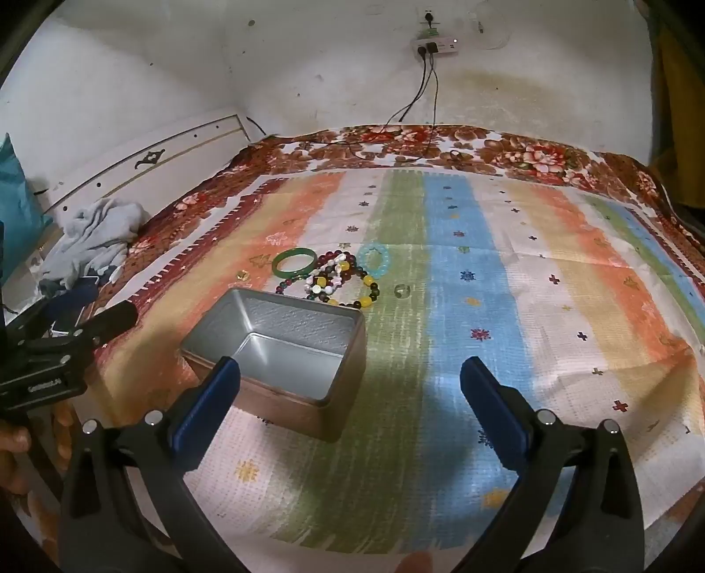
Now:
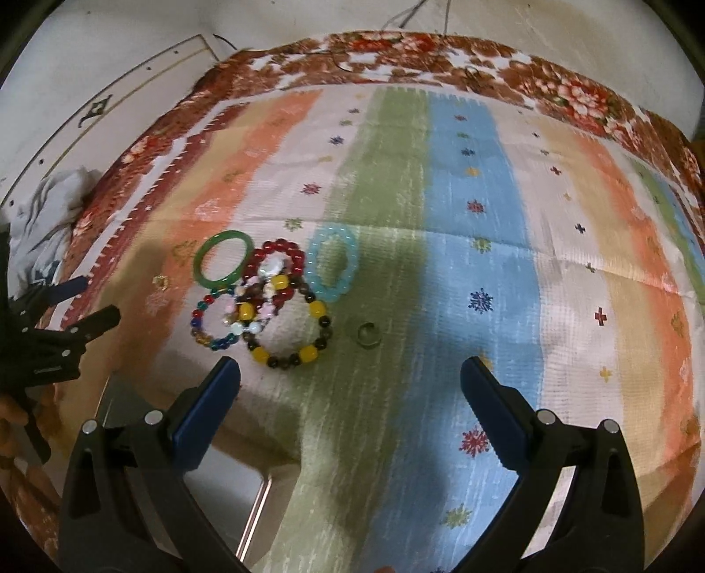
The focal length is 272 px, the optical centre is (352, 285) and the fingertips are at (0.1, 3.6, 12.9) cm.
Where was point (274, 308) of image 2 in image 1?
[341, 279]
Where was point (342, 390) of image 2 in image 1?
[389, 317]
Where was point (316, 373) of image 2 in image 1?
[371, 311]
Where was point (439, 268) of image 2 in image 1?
[439, 261]
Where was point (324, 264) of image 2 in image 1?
[368, 261]
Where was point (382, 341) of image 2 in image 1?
[411, 294]
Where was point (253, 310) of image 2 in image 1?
[326, 281]
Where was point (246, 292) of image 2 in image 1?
[320, 272]
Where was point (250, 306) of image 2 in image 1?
[325, 278]
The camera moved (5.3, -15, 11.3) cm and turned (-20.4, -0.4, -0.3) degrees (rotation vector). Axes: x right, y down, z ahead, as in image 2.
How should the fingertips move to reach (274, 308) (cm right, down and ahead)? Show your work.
In image 1: (341, 279)
Lens distortion: small
Corrected for the turn = (341, 279) rotated by (20.4, 0.4, 0.3) degrees = (342, 177)
Shift in y = 177 − 308 = -131 px
Pixels from centre = 177 − 285 = -108 px
Depth = (focal length × move down − pixels from centre × move ahead) / shift = (272 × (-15) − (-108) × 11.3) / (-131) = (-4080 − (-1220.4)) / (-131) = -2859.6 / (-131) = 21.8 cm
Right of the camera ≈ -6.5 cm
Down from the camera ≈ 1.9 cm
Offset = (right, down, depth) − fingertips = (-6.5, 1.9, 21.8) − (0.1, 3.6, 12.9) = (-6.6, -1.7, 8.9) cm
Is that point where the fingertips would close? no
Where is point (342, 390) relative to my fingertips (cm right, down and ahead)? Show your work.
In image 1: (389, 317)
Lens distortion: small
Corrected for the turn = (389, 317) rotated by (20.4, 0.4, 0.3) degrees = (392, 219)
Shift in y = 219 − 390 = -171 px
Pixels from centre = 219 − 285 = -66 px
Depth = (focal length × move down − pixels from centre × move ahead) / shift = (272 × (-15) − (-66) × 11.3) / (-171) = (-4080 − (-745.8)) / (-171) = -3334.2 / (-171) = 19.5 cm
Right of the camera ≈ -0.8 cm
Down from the camera ≈ 8.0 cm
Offset = (right, down, depth) − fingertips = (-0.8, 8.0, 19.5) − (0.1, 3.6, 12.9) = (-0.9, 4.4, 6.6) cm
Is that point where the fingertips would close? no
